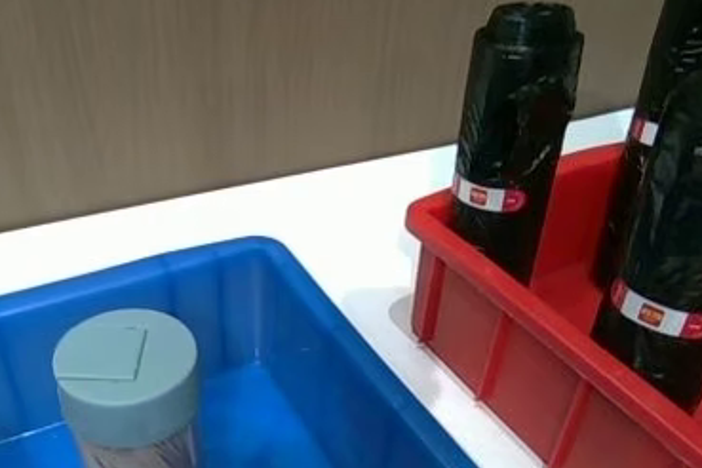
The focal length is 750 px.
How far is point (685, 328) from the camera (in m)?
0.250
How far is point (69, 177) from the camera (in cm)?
47.4
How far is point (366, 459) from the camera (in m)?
0.285
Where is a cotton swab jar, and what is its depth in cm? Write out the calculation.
Position in the image: (128, 362)
Edges: (70, 427), (195, 425)
Span in pixels = √((195 − 70)² + (427 − 425)²) = 125 px
Actual span ≈ 4.2 cm
Depth = focal length × actual span ÷ span in pixels = 750 × 4.2 ÷ 125 = 25.2 cm
